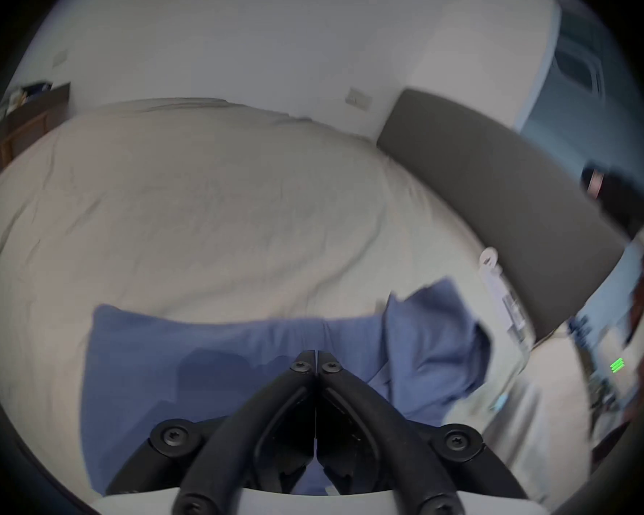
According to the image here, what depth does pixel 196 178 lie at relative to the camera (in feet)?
0.972

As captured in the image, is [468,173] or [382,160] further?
[382,160]

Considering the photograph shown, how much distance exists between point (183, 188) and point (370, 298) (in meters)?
0.328

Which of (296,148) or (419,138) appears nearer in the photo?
(296,148)

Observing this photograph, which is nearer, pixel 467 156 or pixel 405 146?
pixel 467 156

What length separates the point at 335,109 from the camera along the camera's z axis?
111.6cm

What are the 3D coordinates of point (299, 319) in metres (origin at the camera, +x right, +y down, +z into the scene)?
(-0.022, 0.062, 0.198)

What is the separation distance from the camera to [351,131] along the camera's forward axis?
4.124 ft

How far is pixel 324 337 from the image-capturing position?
18.7cm

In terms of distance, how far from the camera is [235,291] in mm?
196

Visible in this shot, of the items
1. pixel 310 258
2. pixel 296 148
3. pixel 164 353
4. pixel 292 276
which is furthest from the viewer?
pixel 296 148

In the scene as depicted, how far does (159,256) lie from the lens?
18.1 centimetres

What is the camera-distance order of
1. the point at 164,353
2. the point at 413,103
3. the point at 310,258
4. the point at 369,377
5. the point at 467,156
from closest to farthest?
the point at 164,353, the point at 369,377, the point at 310,258, the point at 467,156, the point at 413,103

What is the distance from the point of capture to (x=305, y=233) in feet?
0.995

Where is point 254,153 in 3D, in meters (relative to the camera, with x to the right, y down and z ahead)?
(-0.163, -0.254, 0.446)

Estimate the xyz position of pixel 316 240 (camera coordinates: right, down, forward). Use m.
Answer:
(-0.007, -0.024, 0.300)

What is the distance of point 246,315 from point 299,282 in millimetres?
74

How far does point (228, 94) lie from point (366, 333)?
1.348m

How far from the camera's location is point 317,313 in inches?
8.54

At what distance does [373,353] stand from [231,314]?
14.3cm

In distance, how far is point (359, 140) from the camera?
3.861ft

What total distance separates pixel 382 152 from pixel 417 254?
101.7 centimetres

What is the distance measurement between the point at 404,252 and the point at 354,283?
169mm
